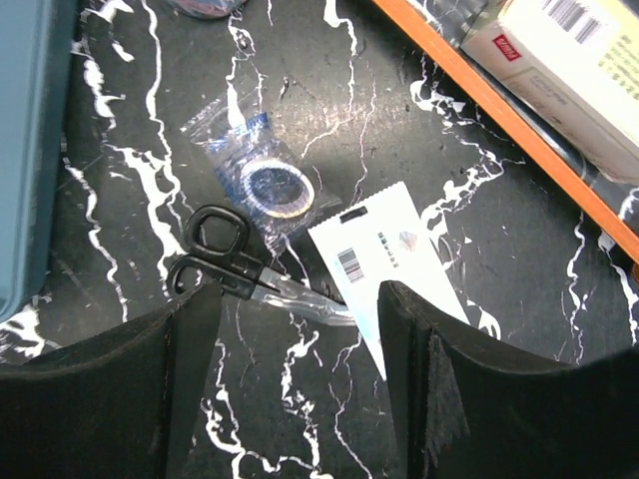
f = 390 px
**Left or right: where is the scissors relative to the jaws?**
Left.

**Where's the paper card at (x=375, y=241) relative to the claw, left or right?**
Right.

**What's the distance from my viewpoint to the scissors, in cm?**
Around 22.4 centimetres.

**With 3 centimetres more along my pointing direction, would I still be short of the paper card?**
Yes.

